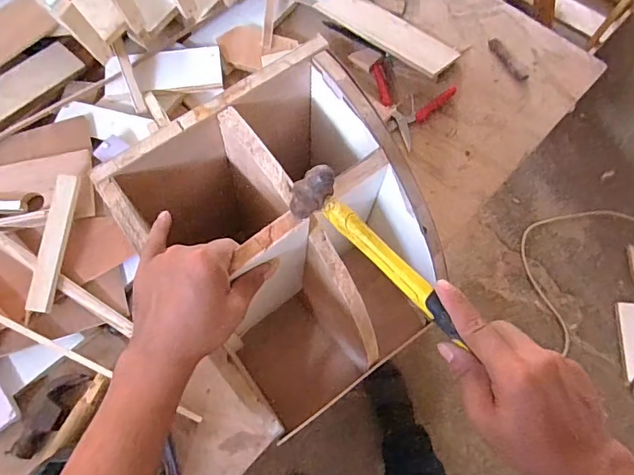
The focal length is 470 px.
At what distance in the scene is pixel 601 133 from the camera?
177.3 centimetres

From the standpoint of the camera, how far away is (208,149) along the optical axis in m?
0.535

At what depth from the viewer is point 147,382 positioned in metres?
0.342

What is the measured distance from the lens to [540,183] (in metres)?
1.651

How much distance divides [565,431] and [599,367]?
1364 millimetres

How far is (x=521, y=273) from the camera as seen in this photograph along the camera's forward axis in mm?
1553

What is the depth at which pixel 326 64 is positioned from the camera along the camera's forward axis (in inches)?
19.88

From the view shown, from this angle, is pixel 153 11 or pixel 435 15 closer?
pixel 153 11

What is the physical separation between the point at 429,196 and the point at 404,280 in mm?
453

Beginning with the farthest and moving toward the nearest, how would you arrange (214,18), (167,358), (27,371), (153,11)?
(214,18)
(153,11)
(27,371)
(167,358)

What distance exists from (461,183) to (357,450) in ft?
2.808

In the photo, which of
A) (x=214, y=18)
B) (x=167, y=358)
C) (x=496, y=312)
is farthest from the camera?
(x=496, y=312)

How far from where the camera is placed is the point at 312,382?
2.272 feet

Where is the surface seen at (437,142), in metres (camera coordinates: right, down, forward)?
(0.211, -0.166, 0.841)

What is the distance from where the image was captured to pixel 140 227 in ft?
1.442

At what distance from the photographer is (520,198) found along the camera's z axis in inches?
62.46

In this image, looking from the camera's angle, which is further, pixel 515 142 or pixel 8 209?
pixel 515 142

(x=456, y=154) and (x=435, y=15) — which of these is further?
(x=435, y=15)

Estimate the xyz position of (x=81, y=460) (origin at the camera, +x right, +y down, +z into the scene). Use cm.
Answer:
(-16.4, 15.5, 32.1)

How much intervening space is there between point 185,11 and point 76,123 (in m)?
0.266

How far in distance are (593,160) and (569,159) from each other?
3.14 inches

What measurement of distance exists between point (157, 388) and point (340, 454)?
111.5 cm

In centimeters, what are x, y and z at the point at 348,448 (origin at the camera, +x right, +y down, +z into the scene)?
(8.6, 58.6, 132.1)
